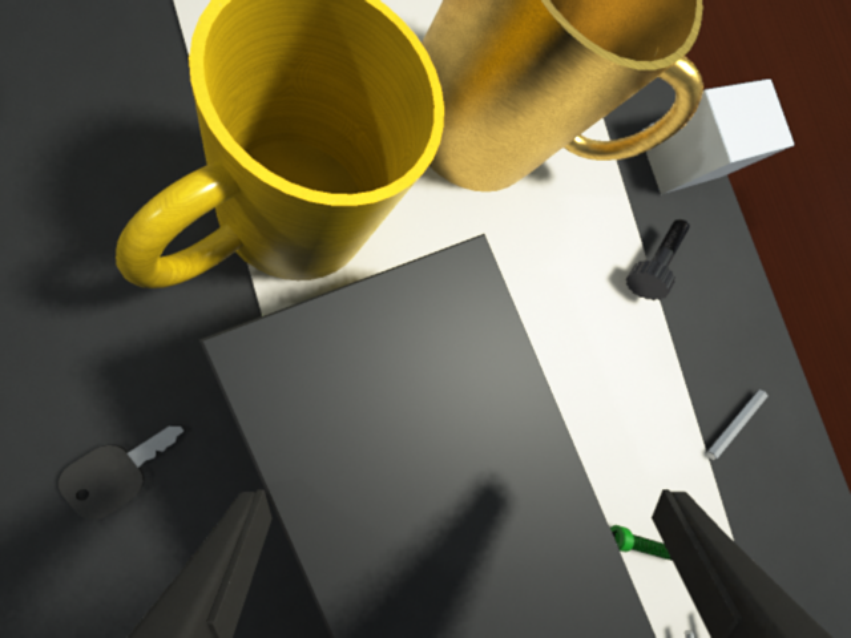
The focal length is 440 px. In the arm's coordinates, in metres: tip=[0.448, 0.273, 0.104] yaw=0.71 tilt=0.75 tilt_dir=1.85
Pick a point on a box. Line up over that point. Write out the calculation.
Box: at (424, 460)
Going straight down, the gripper lands at: (429, 484)
Gap right in the picture ≈ -0.001 m
Gap up in the picture ≈ 0.008 m
Picture right, in the arm's axes = (cos(yaw), sin(yaw)) = (cos(0.71), sin(0.71)) = (0.758, 0.652)
Picture up, in the arm's axes = (-sin(yaw), cos(yaw)) = (-0.652, 0.758)
Move = gap right × picture right + gap up × picture up = -0.001 × (0.758, 0.652) + 0.008 × (-0.652, 0.758) = (-0.006, 0.005) m
Target = tip + move = (0.448, 0.273) + (-0.006, 0.005) = (0.442, 0.278) m
Distance to move = √((-0.006)² + 0.005²) = 0.008 m
Lined up already (within 0.02 m)? 0.008 < 0.02, so yes
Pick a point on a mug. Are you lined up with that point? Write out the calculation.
Mug: at (552, 80)
Going straight down, the gripper lands at: (429, 484)
Gap right in the picture ≈ 0.039 m
Gap up in the picture ≈ 0.135 m
Picture right, in the arm's axes = (cos(yaw), sin(yaw)) = (cos(0.71), sin(0.71)) = (0.758, 0.652)
Picture up, in the arm's axes = (-sin(yaw), cos(yaw)) = (-0.652, 0.758)
Move = gap right × picture right + gap up × picture up = 0.039 × (0.758, 0.652) + 0.135 × (-0.652, 0.758) = (-0.058, 0.128) m
Target = tip + move = (0.448, 0.273) + (-0.058, 0.128) = (0.390, 0.401) m
Distance to move = √((-0.058)² + 0.128²) = 0.141 m
Lined up (within 0.02 m)? 0.141 ≥ 0.02, so no
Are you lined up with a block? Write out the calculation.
Block: at (722, 136)
Going straight down, the gripper lands at: (429, 484)
Gap right in the picture ≈ 0.187 m
Gap up in the picture ≈ 0.168 m
Picture right, in the arm's axes = (cos(yaw), sin(yaw)) = (cos(0.71), sin(0.71)) = (0.758, 0.652)
Picture up, in the arm's axes = (-sin(yaw), cos(yaw)) = (-0.652, 0.758)
Move = gap right × picture right + gap up × picture up = 0.187 × (0.758, 0.652) + 0.168 × (-0.652, 0.758) = (0.032, 0.249) m
Target = tip + move = (0.448, 0.273) + (0.032, 0.249) = (0.480, 0.522) m
Distance to move = √(0.032² + 0.249²) = 0.251 m
Lined up (within 0.02 m)? 0.251 ≥ 0.02, so no
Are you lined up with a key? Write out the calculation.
Key: at (111, 475)
Going straight down, the gripper lands at: (429, 484)
Gap right in the picture ≈ -0.099 m
Gap up in the picture ≈ -0.002 m
Picture right, in the arm's axes = (cos(yaw), sin(yaw)) = (cos(0.71), sin(0.71)) = (0.758, 0.652)
Picture up, in the arm's axes = (-sin(yaw), cos(yaw)) = (-0.652, 0.758)
Move = gap right × picture right + gap up × picture up = -0.099 × (0.758, 0.652) + (-0.002) × (-0.652, 0.758) = (-0.074, -0.066) m
Target = tip + move = (0.448, 0.273) + (-0.074, -0.066) = (0.374, 0.207) m
Distance to move = √((-0.074)² + (-0.066)²) = 0.099 m
Lined up (within 0.02 m)? 0.099 ≥ 0.02, so no
